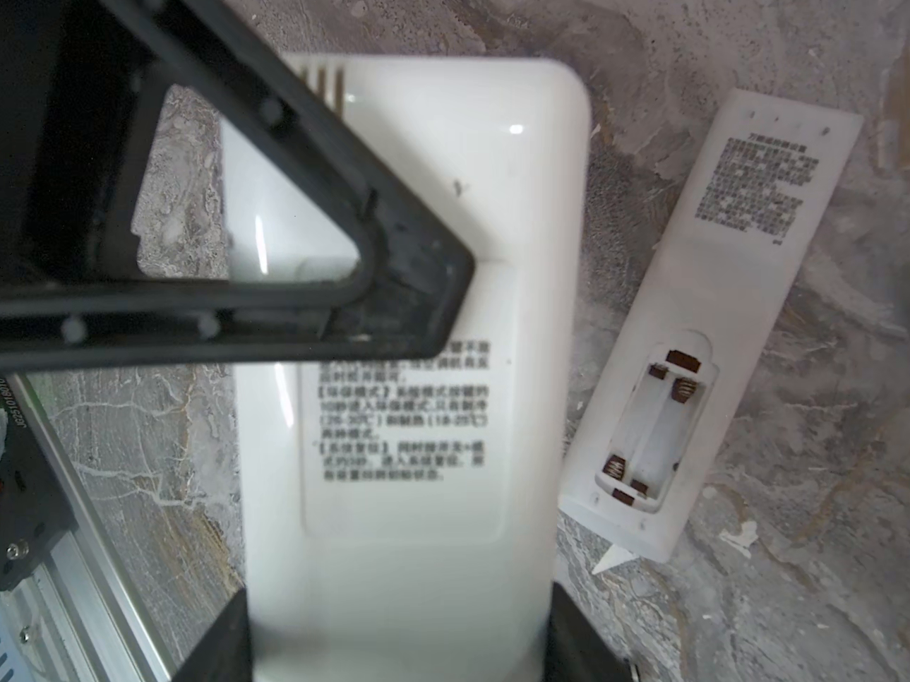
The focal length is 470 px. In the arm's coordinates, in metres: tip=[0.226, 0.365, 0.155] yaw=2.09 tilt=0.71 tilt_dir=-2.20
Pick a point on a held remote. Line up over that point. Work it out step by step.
Held remote: at (476, 221)
Going straight down, the gripper lands at: (386, 613)
Offset right in the picture: about 0.025 m
Offset up in the picture: about 0.060 m
Picture right, in the arm's axes = (cos(yaw), sin(yaw)) = (cos(2.09), sin(2.09)) = (-0.496, 0.868)
Picture up, in the arm's axes = (-sin(yaw), cos(yaw)) = (-0.868, -0.496)
Move = offset right * picture right + offset up * picture up = 0.025 * (-0.496, 0.868) + 0.060 * (-0.868, -0.496) = (-0.064, -0.008) m
Target = tip + move = (0.226, 0.365) + (-0.064, -0.008) = (0.162, 0.357) m
Length of the move = sqrt((-0.064)^2 + (-0.008)^2) = 0.064 m
Already lined up (within 0.02 m)? 0.064 >= 0.02, so no
